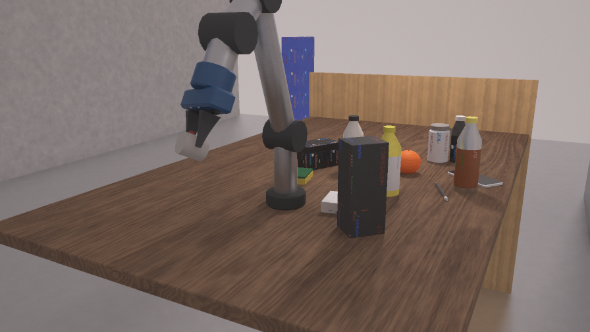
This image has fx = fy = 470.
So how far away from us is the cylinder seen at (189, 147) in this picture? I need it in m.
0.82 m.

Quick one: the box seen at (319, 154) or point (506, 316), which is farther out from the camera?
Point (506, 316).

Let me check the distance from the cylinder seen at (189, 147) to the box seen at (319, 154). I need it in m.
0.68 m.

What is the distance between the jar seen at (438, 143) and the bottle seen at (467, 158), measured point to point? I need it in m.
0.29 m.

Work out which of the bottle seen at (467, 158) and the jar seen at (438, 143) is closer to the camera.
The bottle.

